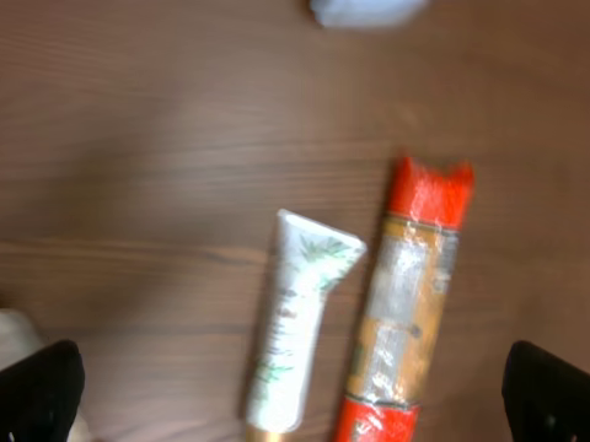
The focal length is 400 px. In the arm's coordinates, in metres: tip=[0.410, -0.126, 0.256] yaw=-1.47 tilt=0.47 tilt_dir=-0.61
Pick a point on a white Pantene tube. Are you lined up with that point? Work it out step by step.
White Pantene tube: pixel (322, 251)
Spot straight below the gripper: (188, 229)
Offset right in the image: about 0.113 m
Offset up in the image: about -0.018 m
Image right, in the arm's axes = (cos(yaw), sin(yaw)) = (cos(-1.47), sin(-1.47)) = (0.101, -0.995)
Image up, in the arm's axes = (-sin(yaw), cos(yaw)) = (0.995, 0.101)
Move = offset right * image right + offset up * image up = 0.113 * (0.101, -0.995) + (-0.018) * (0.995, 0.101) = (-0.006, -0.114) m
Goal = tip + move = (0.410, -0.126) + (-0.006, -0.114) = (0.404, -0.240) m
Length of the move = sqrt((-0.006)^2 + (-0.114)^2) = 0.114 m
Lined up (within 0.02 m)? 0.114 >= 0.02, so no
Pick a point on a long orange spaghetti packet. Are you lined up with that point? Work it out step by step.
Long orange spaghetti packet: pixel (430, 195)
Spot straight below the gripper: (188, 229)
Offset right in the image: about 0.220 m
Offset up in the image: about 0.031 m
Image right, in the arm's axes = (cos(yaw), sin(yaw)) = (cos(-1.47), sin(-1.47)) = (0.101, -0.995)
Image up, in the arm's axes = (-sin(yaw), cos(yaw)) = (0.995, 0.101)
Move = offset right * image right + offset up * image up = 0.220 * (0.101, -0.995) + 0.031 * (0.995, 0.101) = (0.053, -0.216) m
Goal = tip + move = (0.410, -0.126) + (0.053, -0.216) = (0.463, -0.342) m
Length of the move = sqrt(0.053^2 + (-0.216)^2) = 0.222 m
Lined up (within 0.02 m)? 0.222 >= 0.02, so no
